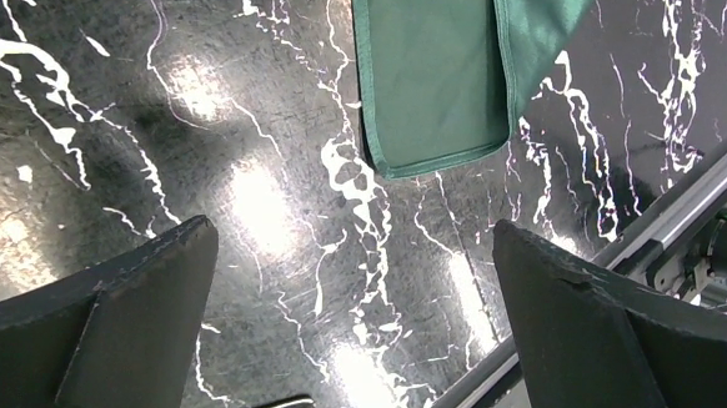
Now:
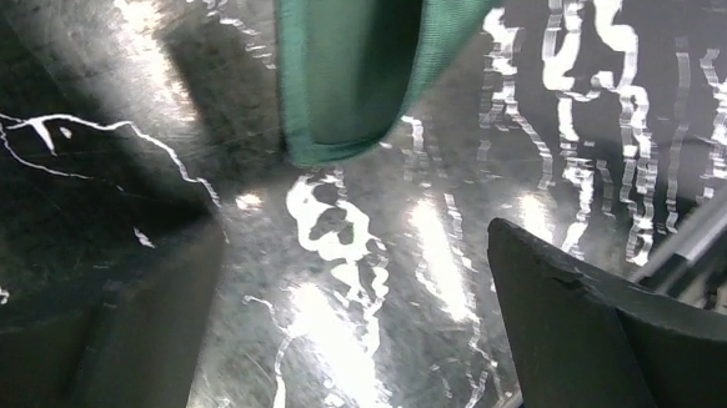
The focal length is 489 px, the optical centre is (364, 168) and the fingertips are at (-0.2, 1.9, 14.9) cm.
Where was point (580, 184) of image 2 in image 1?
[542, 164]
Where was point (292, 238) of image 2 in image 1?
[325, 181]
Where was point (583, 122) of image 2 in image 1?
[535, 116]
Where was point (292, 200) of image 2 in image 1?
[324, 154]
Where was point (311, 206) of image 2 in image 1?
[336, 159]
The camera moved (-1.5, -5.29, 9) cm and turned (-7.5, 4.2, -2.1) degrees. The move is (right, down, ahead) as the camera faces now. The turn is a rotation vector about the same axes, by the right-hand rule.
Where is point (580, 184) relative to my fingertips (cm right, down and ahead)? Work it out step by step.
Match in image 1: (542, 164)
Lens distortion: small
Corrected for the turn = (542, 164) rotated by (7.5, -4.2, 2.1) degrees = (505, 106)
Parallax in y = 106 − 184 = -78 px
Pixels from centre = 106 − 168 = -62 px
Depth = (focal length × move down − pixels from centre × move ahead) ÷ parallax = (489 × (-5.29) − (-62) × 9) ÷ (-78) = (-2586.81 − (-558)) ÷ (-78) = -2028.81 ÷ (-78) = 26.0 cm
Right of the camera = (x − centre x) × depth ÷ focal length = (580 − 364) × 26.0 ÷ 489 = 11.5 cm
Down from the camera = (y − centre y) × depth ÷ focal length = (184 − 168) × 26.0 ÷ 489 = 0.9 cm
Offset = (right, down, depth) − fingertips = (11.5, 0.9, 26.0) − (-0.2, 1.9, 14.9) = (11.7, -1.0, 11.1) cm
If I closed now, would that point be between the fingertips? no
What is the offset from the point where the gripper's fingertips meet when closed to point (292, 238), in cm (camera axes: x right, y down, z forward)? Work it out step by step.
Match in image 1: (325, 181)
Lens distortion: small
Corrected for the turn = (325, 181) rotated by (7.5, -4.2, 2.1) degrees = (289, 114)
Parallax in y = 114 − 238 = -124 px
Pixels from centre = 114 − 168 = -54 px
Depth = (focal length × move down − pixels from centre × move ahead) ÷ parallax = (489 × (-5.29) − (-54) × 9) ÷ (-124) = (-2586.81 − (-486)) ÷ (-124) = -2100.81 ÷ (-124) = 16.9 cm
Right of the camera = (x − centre x) × depth ÷ focal length = (292 − 364) × 16.9 ÷ 489 = -2.5 cm
Down from the camera = (y − centre y) × depth ÷ focal length = (238 − 168) × 16.9 ÷ 489 = 2.4 cm
Offset = (right, down, depth) − fingertips = (-2.5, 2.4, 16.9) − (-0.2, 1.9, 14.9) = (-2.3, 0.5, 2.0) cm
If I closed now, would that point be between the fingertips? no
